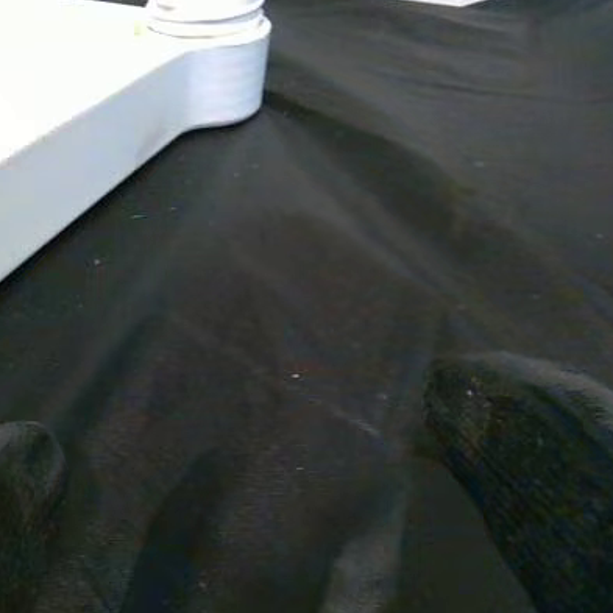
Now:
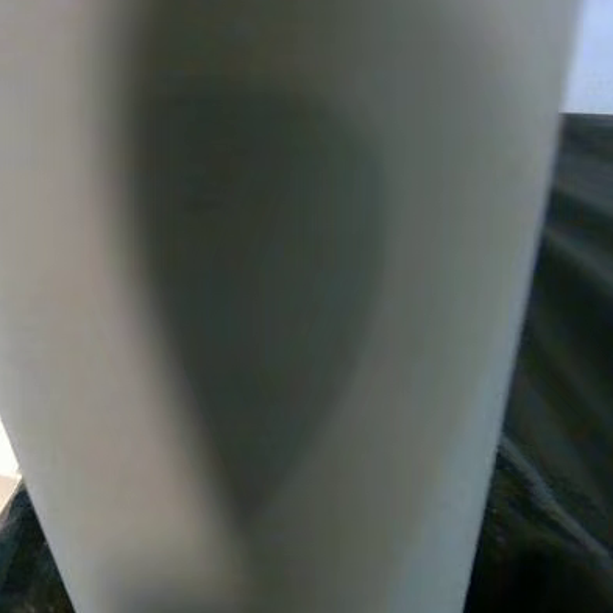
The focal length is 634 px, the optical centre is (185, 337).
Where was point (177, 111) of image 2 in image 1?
out of view
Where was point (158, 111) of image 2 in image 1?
out of view
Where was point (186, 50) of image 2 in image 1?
out of view
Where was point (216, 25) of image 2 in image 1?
out of view
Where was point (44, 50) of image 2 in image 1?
out of view
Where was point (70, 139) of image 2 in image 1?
out of view
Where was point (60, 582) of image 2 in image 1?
out of view
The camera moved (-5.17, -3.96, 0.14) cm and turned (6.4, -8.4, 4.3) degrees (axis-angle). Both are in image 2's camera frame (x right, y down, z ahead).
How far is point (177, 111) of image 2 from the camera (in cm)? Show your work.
Match in image 1: out of view, so can't triangulate
Depth by eye ≈ 4.3 cm
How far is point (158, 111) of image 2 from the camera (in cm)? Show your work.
Match in image 1: out of view, so can't triangulate
Depth by eye ≈ 4.3 cm
